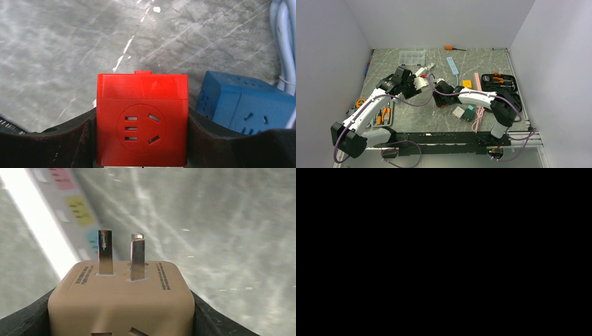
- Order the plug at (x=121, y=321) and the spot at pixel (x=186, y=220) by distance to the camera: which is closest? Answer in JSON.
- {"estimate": "plug at (x=121, y=321)"}
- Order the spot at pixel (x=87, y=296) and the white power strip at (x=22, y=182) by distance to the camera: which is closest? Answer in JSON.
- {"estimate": "spot at pixel (x=87, y=296)"}
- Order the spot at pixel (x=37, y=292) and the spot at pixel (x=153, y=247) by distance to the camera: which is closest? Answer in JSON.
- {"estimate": "spot at pixel (x=153, y=247)"}
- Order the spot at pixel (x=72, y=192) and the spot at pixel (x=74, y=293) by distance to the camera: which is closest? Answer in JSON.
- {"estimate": "spot at pixel (x=74, y=293)"}
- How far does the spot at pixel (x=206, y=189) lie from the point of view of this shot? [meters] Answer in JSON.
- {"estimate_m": 0.273}
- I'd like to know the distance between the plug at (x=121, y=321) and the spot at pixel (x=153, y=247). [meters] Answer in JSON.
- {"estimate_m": 0.209}
